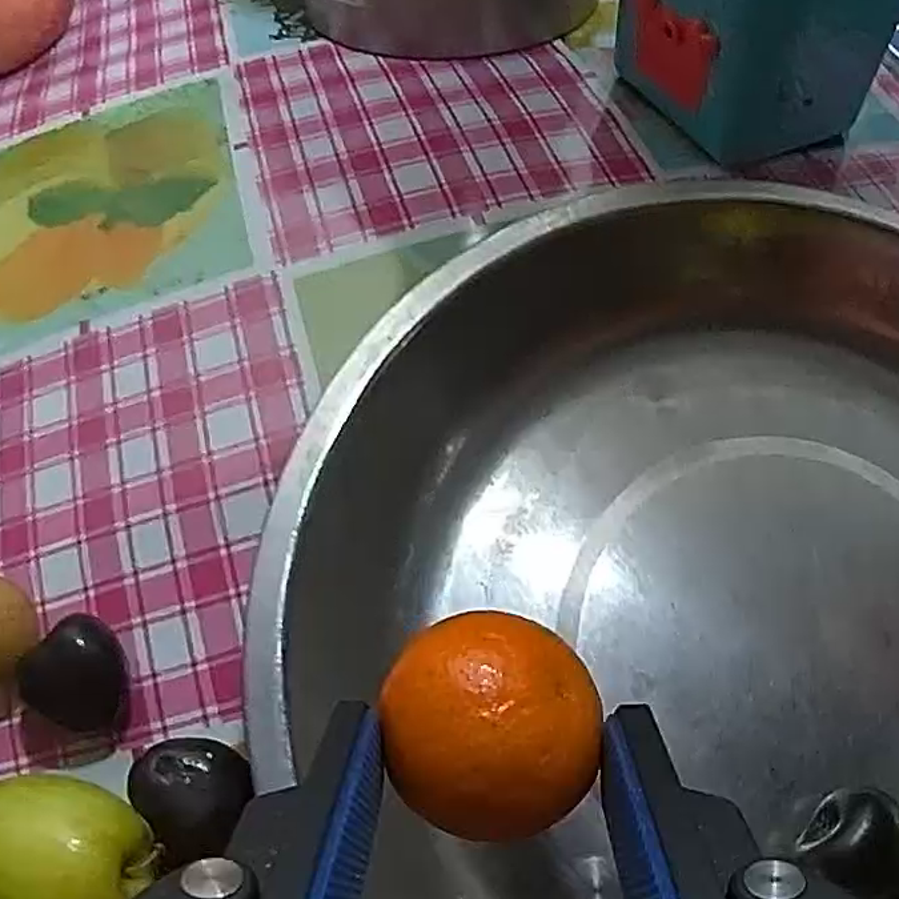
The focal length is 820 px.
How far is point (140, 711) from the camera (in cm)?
17.7
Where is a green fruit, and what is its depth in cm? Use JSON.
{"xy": [35, 849], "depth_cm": 13.1}
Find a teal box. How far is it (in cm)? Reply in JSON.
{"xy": [751, 19], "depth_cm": 19.5}
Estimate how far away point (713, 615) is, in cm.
18.6
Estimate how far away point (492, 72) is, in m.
0.28
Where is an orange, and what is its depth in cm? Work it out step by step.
Pixel: (485, 703)
Opposite edges: (473, 611), (510, 840)
Size in pixels = √((510 − 473)² + (840 − 611)²) = 232 px
True size ≈ 3.5 cm
Depth = focal length × true size / size in pixels = 820 × 3.5 / 232 = 12.4 cm
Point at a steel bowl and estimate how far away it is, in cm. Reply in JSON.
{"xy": [707, 428], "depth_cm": 20.7}
